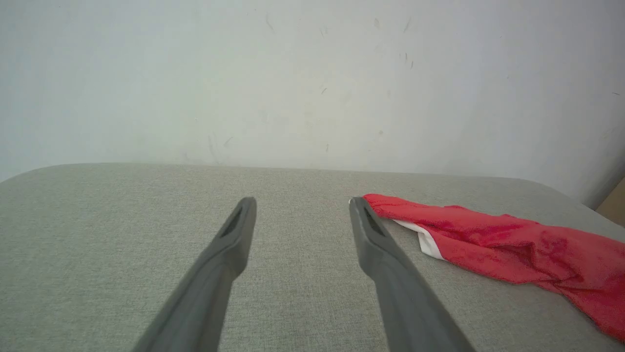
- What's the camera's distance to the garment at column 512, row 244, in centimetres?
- Estimated at 24.5 centimetres.
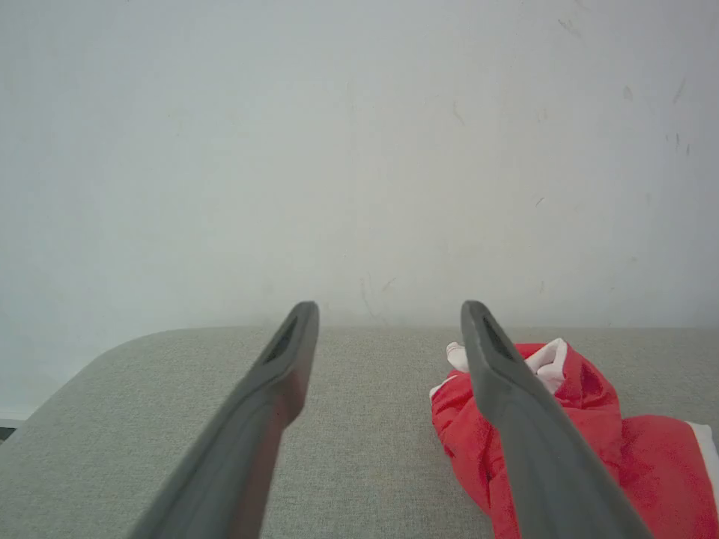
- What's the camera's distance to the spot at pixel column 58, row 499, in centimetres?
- Estimated at 26.3 centimetres.
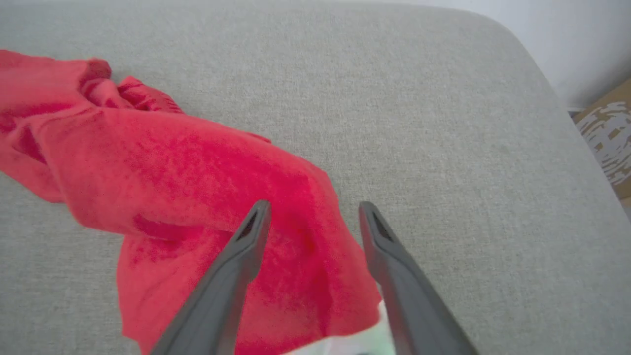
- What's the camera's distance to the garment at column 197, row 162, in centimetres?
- Estimated at 12.5 centimetres.
